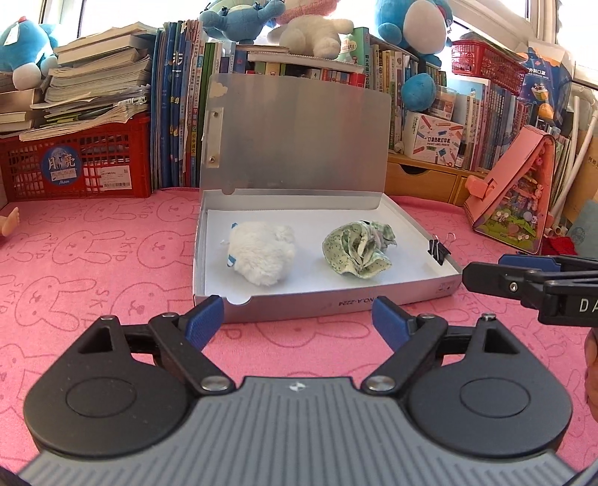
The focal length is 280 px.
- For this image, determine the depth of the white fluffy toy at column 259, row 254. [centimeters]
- Around 26.8 centimeters.
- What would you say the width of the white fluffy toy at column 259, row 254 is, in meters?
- Around 0.067 meters.
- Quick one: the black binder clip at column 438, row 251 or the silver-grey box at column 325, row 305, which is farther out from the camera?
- The black binder clip.
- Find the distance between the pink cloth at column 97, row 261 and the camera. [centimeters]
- Around 26.7 centimeters.
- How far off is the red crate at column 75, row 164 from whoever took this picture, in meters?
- Around 0.366 meters.
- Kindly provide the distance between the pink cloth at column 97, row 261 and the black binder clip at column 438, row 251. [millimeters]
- Around 426 millimeters.
